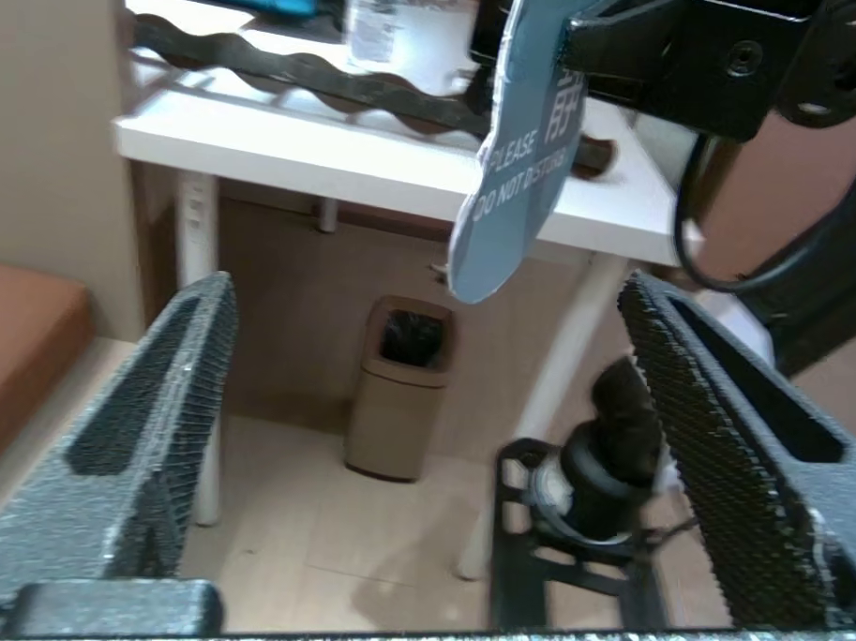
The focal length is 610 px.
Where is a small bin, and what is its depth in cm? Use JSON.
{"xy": [401, 387], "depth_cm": 104.7}
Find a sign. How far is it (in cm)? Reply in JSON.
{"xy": [528, 154], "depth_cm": 16.1}
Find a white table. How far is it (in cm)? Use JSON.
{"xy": [357, 162], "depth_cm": 60.4}
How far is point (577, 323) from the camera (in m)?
0.710
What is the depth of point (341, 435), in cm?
124.5
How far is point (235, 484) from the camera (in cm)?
109.7
